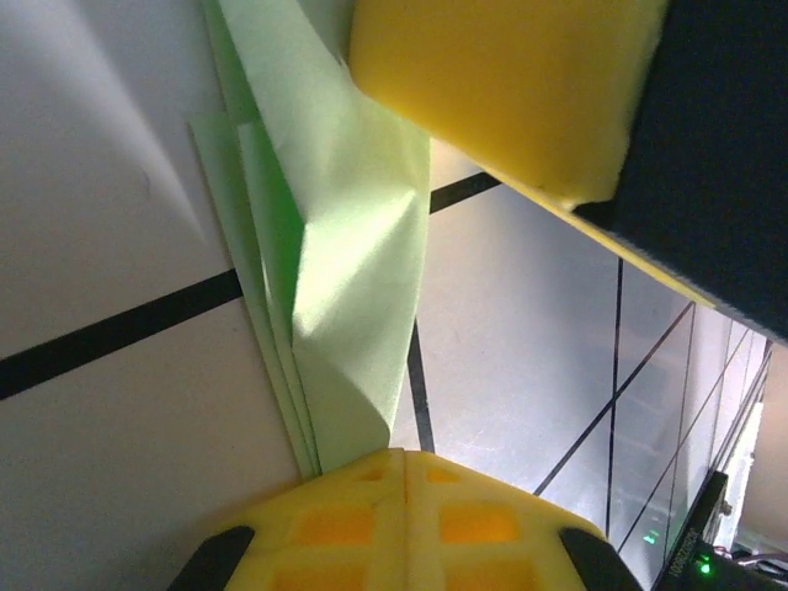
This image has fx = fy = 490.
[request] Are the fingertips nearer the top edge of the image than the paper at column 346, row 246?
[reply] no
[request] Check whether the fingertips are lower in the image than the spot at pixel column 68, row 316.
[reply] yes
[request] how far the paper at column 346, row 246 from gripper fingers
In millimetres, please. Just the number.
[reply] 47
